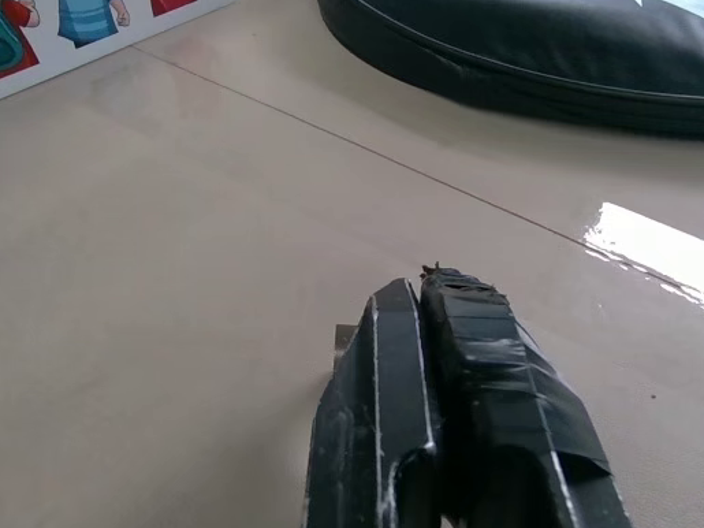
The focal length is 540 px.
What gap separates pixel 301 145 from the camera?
195 millimetres

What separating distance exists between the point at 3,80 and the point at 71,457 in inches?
6.10

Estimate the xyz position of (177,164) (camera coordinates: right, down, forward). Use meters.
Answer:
(-0.060, -0.034, 0.185)

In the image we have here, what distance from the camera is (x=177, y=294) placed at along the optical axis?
0.475ft

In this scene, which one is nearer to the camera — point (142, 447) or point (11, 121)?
point (142, 447)

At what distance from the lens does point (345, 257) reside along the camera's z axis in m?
0.157

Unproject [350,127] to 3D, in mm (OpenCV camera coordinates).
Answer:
(-1, -52, 204)

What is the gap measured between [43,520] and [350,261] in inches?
3.64

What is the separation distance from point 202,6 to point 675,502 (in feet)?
0.865

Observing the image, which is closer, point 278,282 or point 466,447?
point 466,447

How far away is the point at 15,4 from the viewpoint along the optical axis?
0.190m

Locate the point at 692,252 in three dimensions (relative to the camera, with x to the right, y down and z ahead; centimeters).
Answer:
(10.6, -0.4, 16.5)

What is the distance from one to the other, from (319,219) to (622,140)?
126mm

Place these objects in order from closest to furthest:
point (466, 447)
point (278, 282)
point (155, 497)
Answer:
point (466, 447) < point (155, 497) < point (278, 282)

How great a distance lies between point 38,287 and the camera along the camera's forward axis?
5.72 inches

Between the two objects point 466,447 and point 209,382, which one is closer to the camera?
point 466,447

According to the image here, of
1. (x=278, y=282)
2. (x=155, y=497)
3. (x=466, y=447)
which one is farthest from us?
(x=278, y=282)

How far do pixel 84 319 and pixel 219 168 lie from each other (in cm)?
6.9

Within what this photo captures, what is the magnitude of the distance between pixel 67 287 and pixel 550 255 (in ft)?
0.451

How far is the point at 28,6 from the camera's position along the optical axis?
0.193 m

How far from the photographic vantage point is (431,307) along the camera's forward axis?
81 millimetres

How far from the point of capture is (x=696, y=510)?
0.111 m

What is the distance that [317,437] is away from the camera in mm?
64
